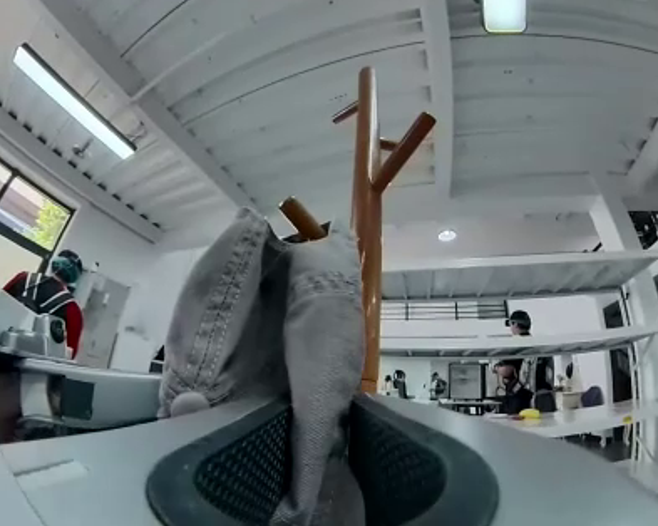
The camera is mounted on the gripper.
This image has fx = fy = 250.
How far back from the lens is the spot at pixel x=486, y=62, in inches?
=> It's 45.4 in away.
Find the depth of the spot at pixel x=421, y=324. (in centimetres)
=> Approximately 471.9 cm.
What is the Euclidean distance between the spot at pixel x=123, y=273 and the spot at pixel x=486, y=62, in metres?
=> They're about 4.337 m apart.
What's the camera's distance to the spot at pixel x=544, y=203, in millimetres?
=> Somewhere near 1779 mm.
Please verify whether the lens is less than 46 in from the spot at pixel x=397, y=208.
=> No.
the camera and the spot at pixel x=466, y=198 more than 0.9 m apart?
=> Yes.
